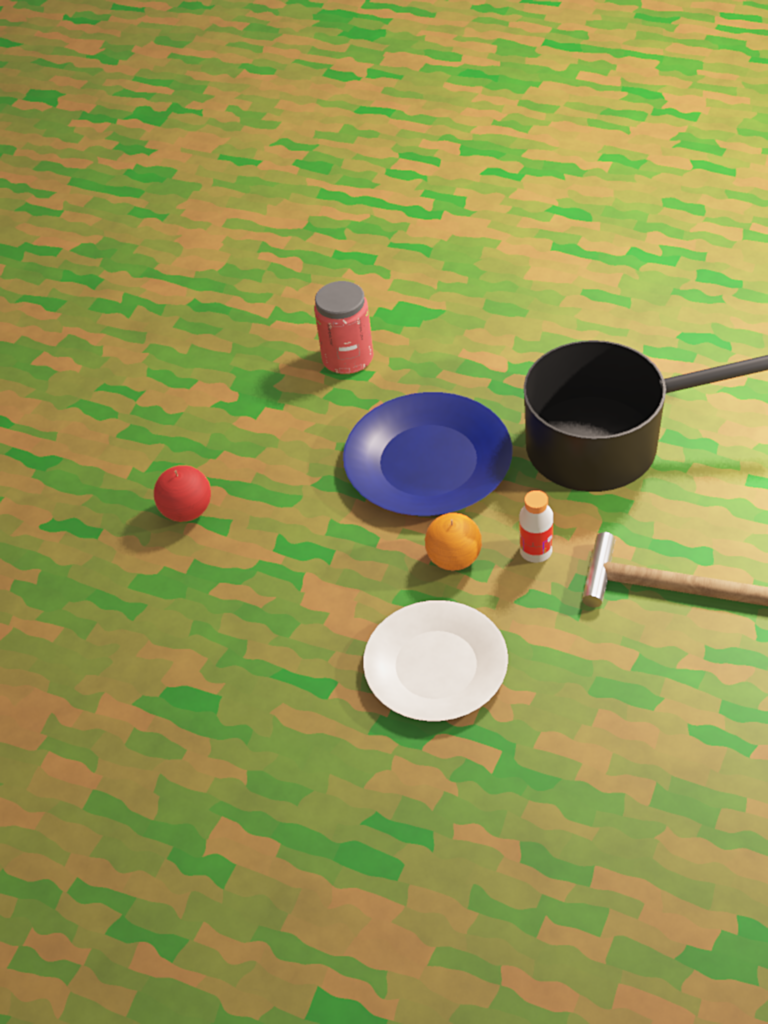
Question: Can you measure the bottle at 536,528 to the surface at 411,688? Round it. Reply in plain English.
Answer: Roughly 27cm.

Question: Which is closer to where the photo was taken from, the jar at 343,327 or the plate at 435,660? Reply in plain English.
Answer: The plate, it seems.

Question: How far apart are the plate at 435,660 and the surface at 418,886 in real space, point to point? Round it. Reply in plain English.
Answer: My estimate is 31cm.

